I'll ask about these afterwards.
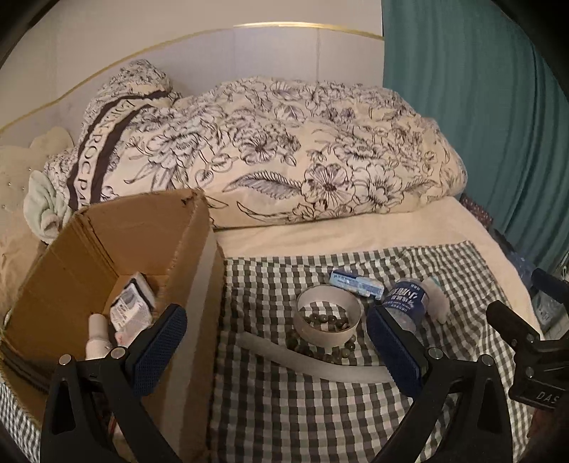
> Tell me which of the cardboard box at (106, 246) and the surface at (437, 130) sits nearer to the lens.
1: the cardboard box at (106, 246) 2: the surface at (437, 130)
1: the cardboard box at (106, 246)
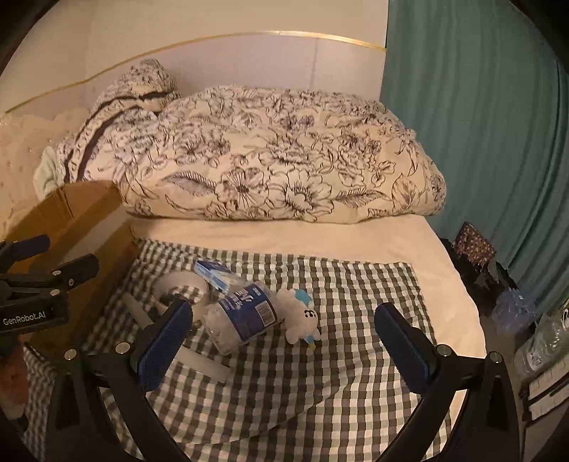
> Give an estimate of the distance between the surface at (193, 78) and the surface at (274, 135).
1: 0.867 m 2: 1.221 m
1: 0.867 m
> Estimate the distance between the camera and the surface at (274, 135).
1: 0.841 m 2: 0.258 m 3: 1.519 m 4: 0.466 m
4: 0.466 m
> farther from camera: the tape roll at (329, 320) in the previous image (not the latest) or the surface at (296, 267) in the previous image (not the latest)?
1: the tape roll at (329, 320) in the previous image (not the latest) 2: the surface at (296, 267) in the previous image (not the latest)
2: the surface at (296, 267) in the previous image (not the latest)
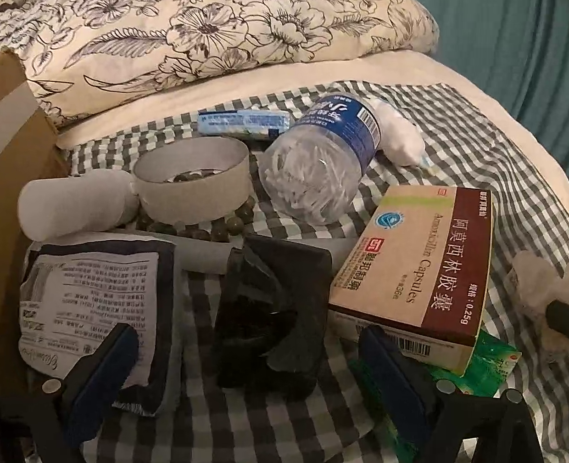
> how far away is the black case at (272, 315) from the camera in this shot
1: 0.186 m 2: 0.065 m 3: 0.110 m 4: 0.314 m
3: 0.110 m
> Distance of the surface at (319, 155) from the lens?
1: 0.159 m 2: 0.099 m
1: 0.159 m
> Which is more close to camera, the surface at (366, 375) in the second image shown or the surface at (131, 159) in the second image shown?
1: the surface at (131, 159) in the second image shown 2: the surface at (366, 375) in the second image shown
2: the surface at (366, 375) in the second image shown
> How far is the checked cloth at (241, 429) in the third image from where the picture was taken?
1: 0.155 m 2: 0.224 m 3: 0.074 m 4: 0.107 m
4: 0.107 m
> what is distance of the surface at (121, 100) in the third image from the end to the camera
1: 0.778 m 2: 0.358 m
2: 0.358 m
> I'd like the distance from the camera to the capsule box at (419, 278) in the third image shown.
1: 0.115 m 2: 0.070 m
1: 0.115 m
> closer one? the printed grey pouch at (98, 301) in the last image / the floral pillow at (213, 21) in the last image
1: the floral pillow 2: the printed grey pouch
2: the printed grey pouch
